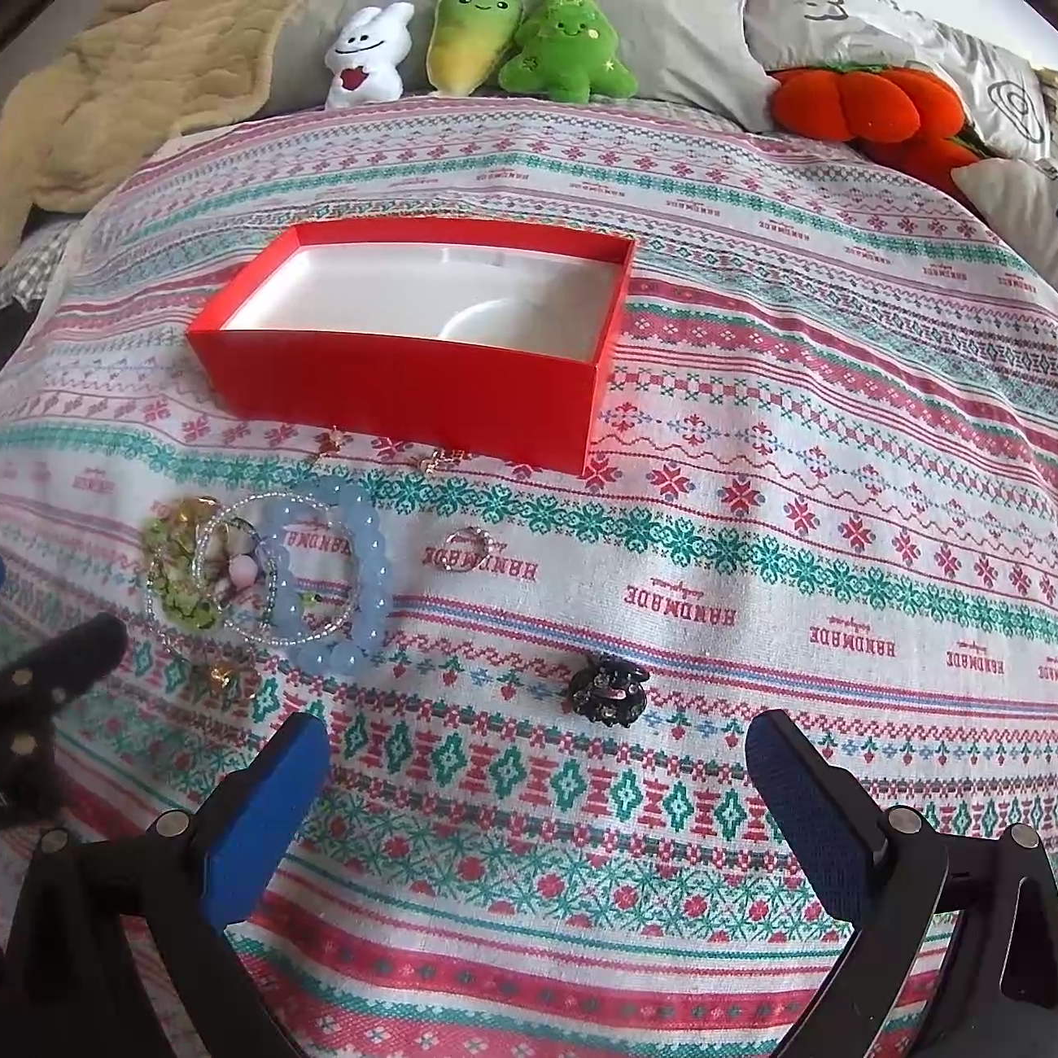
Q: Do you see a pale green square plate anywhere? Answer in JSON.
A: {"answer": false}
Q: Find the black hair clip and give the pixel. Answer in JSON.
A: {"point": [609, 688]}
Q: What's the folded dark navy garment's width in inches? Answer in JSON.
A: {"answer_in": null}
